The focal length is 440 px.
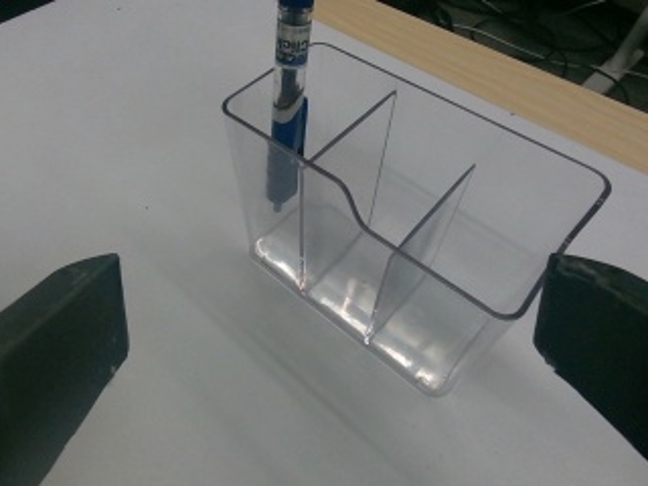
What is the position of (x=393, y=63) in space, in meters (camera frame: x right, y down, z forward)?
(0.055, -0.144, 0.359)

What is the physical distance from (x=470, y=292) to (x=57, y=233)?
0.778 ft

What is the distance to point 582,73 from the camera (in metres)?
1.475

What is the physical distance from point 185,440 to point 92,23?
0.377 m

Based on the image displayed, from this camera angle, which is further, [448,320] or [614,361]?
[448,320]

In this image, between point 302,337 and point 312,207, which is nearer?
point 312,207

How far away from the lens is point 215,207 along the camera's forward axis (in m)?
0.267

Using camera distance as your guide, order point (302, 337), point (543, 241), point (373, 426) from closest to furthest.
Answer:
1. point (543, 241)
2. point (373, 426)
3. point (302, 337)

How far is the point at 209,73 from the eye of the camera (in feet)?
1.129

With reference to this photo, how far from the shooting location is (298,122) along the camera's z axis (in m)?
0.185

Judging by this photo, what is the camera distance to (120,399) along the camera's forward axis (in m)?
0.199

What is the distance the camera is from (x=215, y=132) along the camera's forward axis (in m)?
0.305

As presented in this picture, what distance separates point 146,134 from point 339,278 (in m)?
0.196

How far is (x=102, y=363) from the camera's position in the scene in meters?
0.076

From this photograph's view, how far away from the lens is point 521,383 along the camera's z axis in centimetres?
21.4

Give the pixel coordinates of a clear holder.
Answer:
[428, 252]

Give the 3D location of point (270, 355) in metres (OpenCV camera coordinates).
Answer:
(-0.027, 0.055, 0.215)

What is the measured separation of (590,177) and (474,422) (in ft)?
0.380
